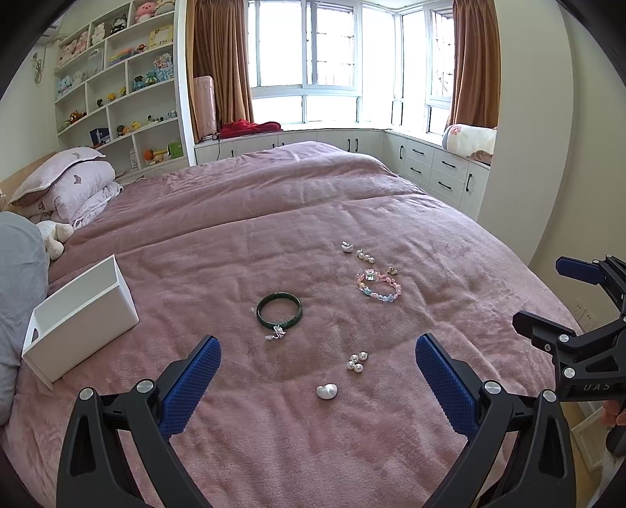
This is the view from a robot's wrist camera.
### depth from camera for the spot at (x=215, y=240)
56 centimetres

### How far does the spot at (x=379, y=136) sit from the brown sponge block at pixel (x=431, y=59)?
no brown sponge block in this image

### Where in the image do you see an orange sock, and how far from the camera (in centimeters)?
not in this picture

